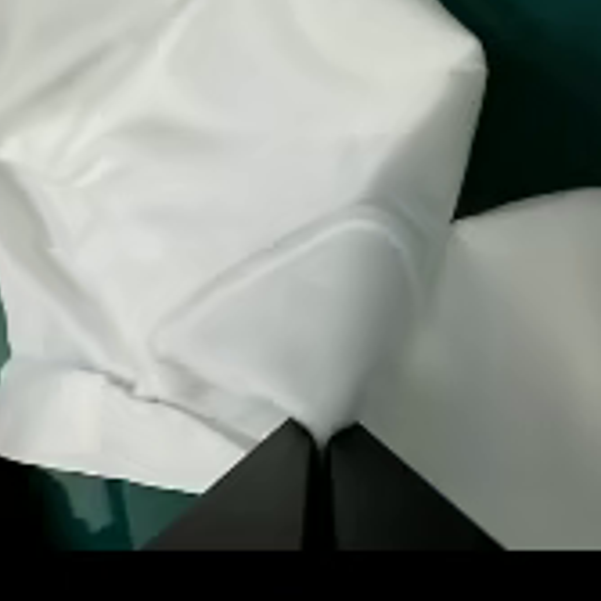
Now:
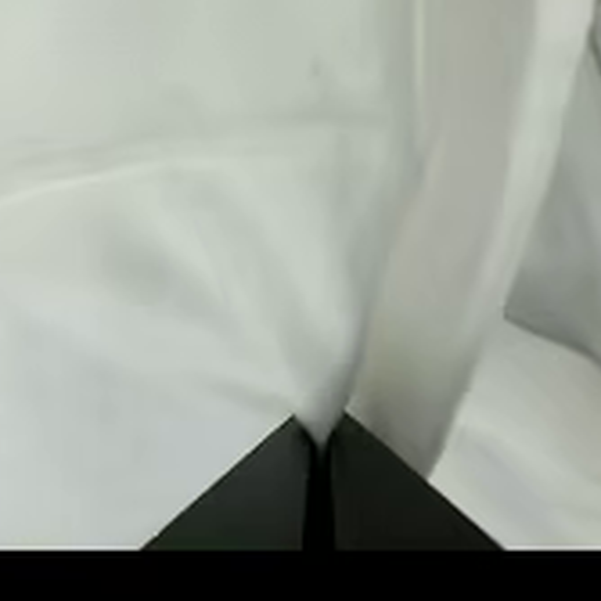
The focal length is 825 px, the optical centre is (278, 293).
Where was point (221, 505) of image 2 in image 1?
on the gripper
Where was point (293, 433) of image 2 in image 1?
on the gripper
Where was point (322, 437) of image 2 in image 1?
on the gripper
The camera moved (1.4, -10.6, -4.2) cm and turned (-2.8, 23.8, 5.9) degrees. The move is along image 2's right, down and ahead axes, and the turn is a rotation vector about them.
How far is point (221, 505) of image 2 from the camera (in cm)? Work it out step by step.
Same point in image 1: it moves with the camera, so can't triangulate
Depth ~ 11.7 cm
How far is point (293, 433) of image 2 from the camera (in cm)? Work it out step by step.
Same point in image 1: it moves with the camera, so can't triangulate
Depth ~ 14.7 cm
